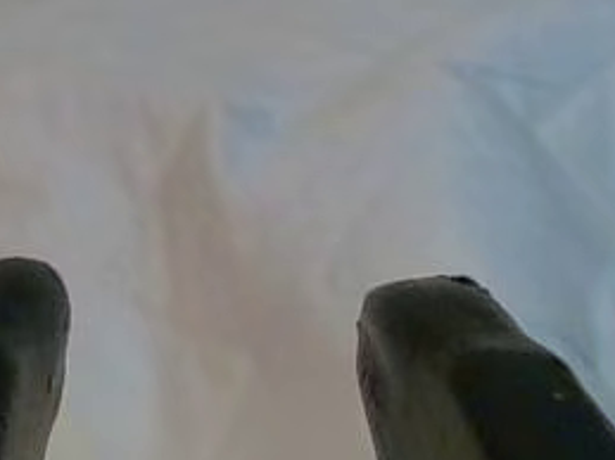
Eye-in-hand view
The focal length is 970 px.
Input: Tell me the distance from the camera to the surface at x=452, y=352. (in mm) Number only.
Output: 82
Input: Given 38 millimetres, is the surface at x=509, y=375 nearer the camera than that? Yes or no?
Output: no
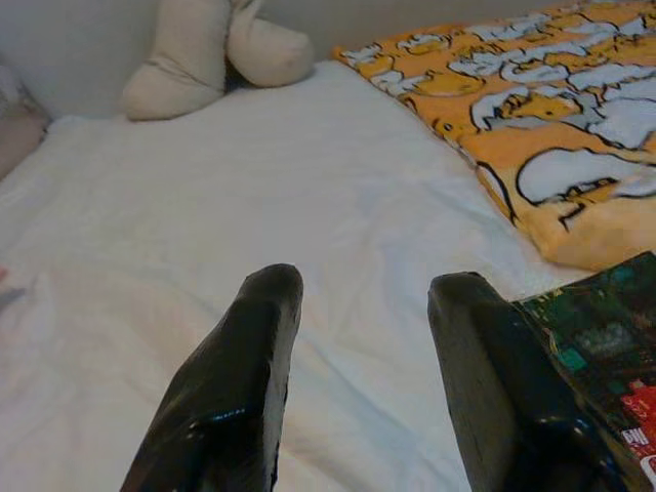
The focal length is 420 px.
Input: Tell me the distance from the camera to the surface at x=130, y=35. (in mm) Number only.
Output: 1006
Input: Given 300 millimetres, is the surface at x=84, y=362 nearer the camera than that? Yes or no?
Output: no
